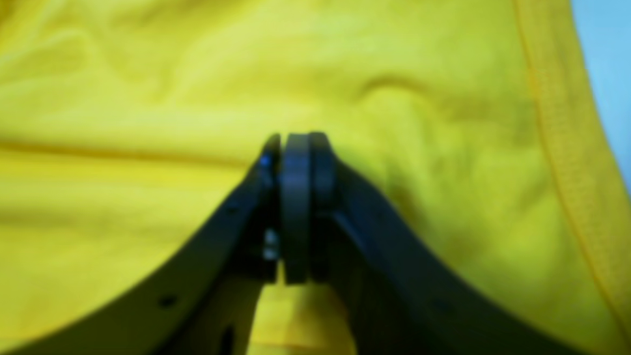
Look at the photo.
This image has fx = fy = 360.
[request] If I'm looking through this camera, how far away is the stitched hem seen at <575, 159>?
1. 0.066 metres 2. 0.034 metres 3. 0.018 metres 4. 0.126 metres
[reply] 4
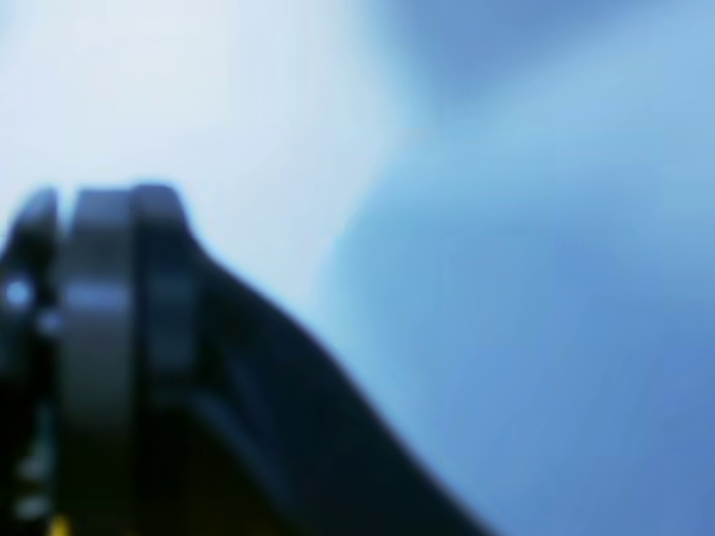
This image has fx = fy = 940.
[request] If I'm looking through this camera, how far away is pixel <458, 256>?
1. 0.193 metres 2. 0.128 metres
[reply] 1
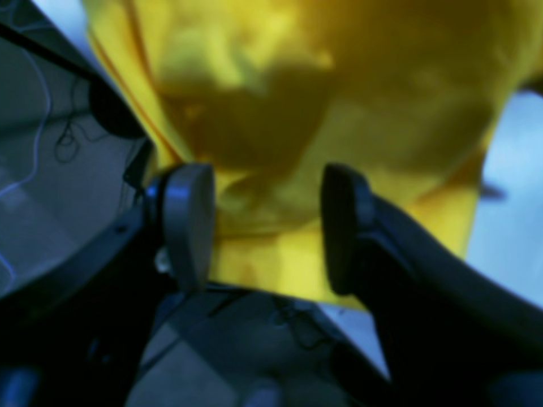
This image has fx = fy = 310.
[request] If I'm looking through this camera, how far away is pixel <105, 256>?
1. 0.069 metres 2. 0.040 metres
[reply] 1
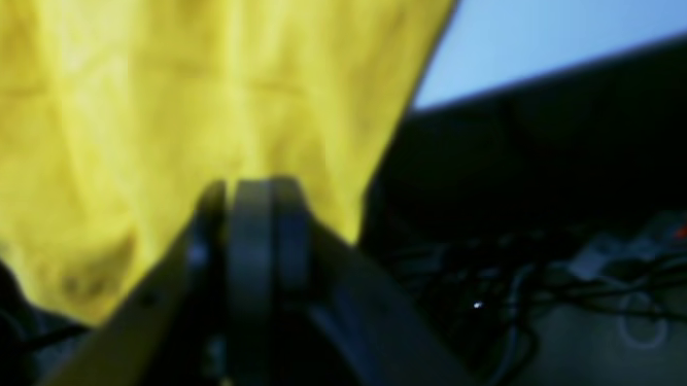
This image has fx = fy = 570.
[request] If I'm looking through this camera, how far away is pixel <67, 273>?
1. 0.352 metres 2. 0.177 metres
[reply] 2
